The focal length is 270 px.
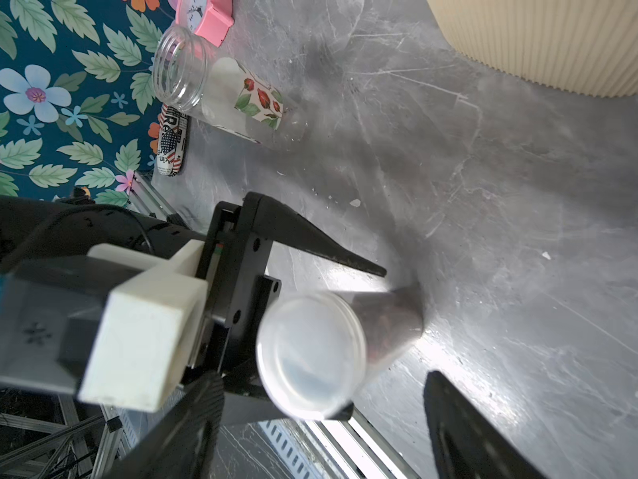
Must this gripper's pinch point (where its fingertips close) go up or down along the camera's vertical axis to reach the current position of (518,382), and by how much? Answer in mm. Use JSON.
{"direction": "down", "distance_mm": 62}

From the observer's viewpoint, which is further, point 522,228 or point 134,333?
point 522,228

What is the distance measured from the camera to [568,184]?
210mm

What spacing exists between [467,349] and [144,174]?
0.71 m

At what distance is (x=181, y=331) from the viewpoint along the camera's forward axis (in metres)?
0.08

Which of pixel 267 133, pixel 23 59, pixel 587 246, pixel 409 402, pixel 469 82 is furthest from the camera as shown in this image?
pixel 23 59

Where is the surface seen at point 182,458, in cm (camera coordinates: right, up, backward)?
(-4.0, -6.0, -7.9)

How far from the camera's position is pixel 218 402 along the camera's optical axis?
0.10 meters

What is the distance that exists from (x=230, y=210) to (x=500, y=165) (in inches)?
9.00

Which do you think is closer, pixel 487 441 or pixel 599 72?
pixel 487 441

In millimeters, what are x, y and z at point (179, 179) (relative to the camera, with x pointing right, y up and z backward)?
(-279, 112, -528)

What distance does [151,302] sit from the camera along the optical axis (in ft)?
0.26

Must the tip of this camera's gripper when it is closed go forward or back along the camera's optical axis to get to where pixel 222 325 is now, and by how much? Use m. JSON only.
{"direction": "forward", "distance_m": 0.050}

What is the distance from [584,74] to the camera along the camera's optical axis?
181 mm

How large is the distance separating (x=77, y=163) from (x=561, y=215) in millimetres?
775

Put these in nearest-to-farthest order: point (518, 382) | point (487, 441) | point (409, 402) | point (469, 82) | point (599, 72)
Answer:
point (487, 441), point (599, 72), point (518, 382), point (469, 82), point (409, 402)

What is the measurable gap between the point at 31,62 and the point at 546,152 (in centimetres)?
73.3

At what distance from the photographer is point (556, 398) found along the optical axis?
0.21 meters

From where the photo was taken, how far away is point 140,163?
626mm

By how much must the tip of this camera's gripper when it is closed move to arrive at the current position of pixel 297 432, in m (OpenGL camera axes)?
(-0.028, -0.186, -0.259)

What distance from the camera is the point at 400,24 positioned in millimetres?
284

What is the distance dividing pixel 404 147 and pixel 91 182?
2.161 ft

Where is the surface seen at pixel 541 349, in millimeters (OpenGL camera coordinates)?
(178, -82, -220)

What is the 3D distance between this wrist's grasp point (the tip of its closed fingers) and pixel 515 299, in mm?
212

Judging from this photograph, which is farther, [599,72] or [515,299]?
[515,299]

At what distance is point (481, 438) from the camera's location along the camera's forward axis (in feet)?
0.22

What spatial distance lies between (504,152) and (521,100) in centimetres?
4.1
